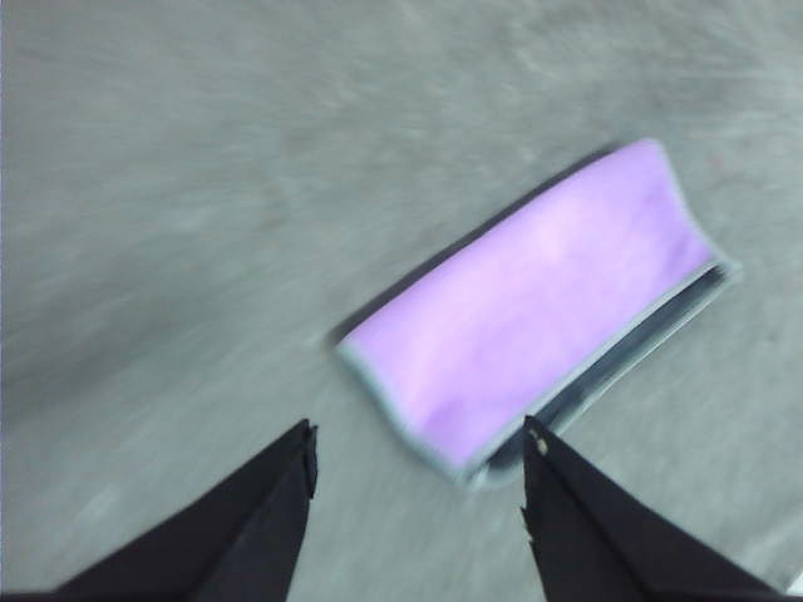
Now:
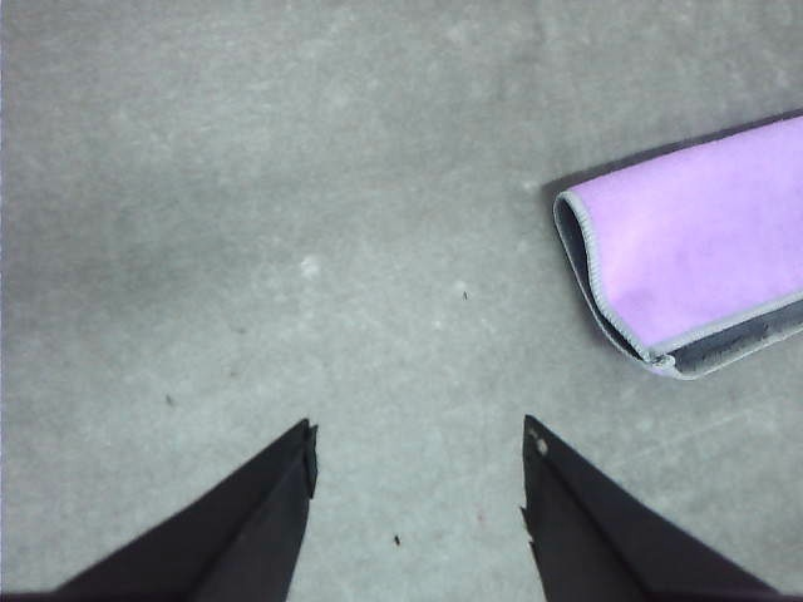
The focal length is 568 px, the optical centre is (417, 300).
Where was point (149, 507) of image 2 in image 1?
out of view
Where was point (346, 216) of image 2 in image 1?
[125, 443]
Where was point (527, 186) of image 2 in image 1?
[310, 341]
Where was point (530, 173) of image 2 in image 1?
[308, 329]
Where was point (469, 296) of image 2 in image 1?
hidden
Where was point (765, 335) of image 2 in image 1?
[583, 398]
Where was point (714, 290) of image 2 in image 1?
[517, 378]
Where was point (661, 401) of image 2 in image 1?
[506, 498]
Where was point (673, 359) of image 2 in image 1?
[489, 466]
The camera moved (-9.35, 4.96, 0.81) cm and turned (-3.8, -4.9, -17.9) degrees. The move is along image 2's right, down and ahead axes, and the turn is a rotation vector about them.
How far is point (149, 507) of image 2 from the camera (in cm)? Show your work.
Same point in image 1: out of view, so can't triangulate
Depth ≈ 25.3 cm
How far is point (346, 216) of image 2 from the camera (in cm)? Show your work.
Same point in image 1: (125, 443)
Lens distortion: small
Without the rotation = (125, 443) rotated by (3.8, 4.9, 17.9) degrees = (163, 315)
Disparity in x = 163 − 346 = -183 px
Pixels from centre = 163 − 417 = -254 px
Depth = (focal length × move right − pixels from centre × move ahead) ÷ disparity = (568 × (-9.35) − (-254) × 0.81) ÷ (-183) = (-5310.8 − (-205.74)) ÷ (-183) = -5105.06 ÷ (-183) = 27.9 cm
